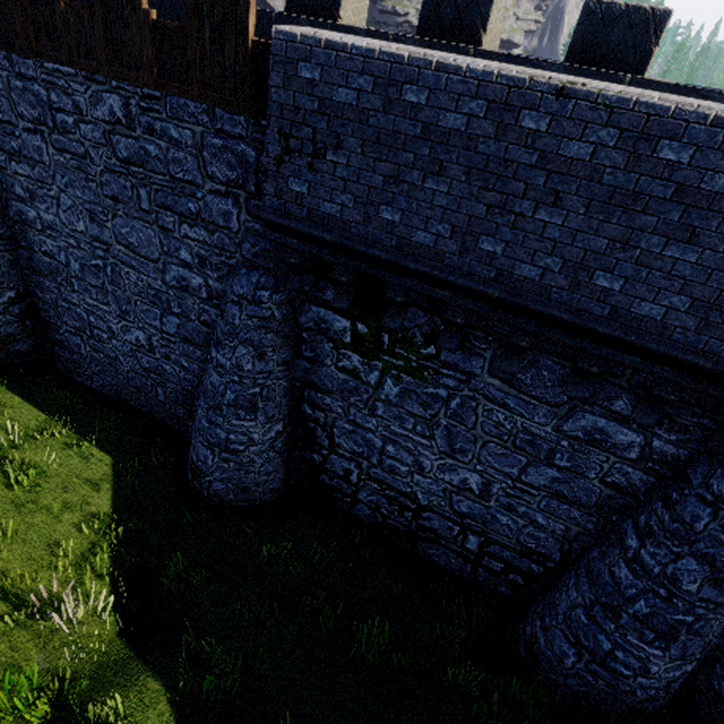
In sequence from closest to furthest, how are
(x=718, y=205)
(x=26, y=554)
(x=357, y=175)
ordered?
(x=718, y=205), (x=357, y=175), (x=26, y=554)

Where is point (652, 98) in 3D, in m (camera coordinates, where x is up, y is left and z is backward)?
(2.73, -3.01, -5.79)

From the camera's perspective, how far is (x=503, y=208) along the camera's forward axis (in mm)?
6850

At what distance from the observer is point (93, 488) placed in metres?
10.5

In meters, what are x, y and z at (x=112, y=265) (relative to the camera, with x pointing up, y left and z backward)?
(2.18, 5.76, -11.38)

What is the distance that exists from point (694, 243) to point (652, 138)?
1.27m

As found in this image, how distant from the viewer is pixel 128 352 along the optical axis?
41.3ft

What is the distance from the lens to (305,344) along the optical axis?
9945 millimetres

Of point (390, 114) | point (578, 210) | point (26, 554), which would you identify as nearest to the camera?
point (578, 210)

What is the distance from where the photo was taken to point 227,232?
376 inches

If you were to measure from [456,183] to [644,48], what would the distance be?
4870 millimetres

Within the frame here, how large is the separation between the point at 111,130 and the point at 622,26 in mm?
9132

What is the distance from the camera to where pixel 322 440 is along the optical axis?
35.9 ft

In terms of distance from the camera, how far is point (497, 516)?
9.72 meters

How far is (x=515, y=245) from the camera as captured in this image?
6.98m

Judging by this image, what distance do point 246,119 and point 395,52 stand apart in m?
2.89

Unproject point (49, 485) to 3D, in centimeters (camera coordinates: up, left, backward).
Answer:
(-266, 674, -1019)

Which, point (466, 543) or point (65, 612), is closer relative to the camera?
point (65, 612)

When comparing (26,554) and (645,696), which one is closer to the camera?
(645,696)

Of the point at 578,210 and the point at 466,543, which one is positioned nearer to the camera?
the point at 578,210

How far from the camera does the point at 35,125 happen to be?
1048cm

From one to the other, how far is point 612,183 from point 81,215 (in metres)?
10.4

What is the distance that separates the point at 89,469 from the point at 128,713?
598 centimetres
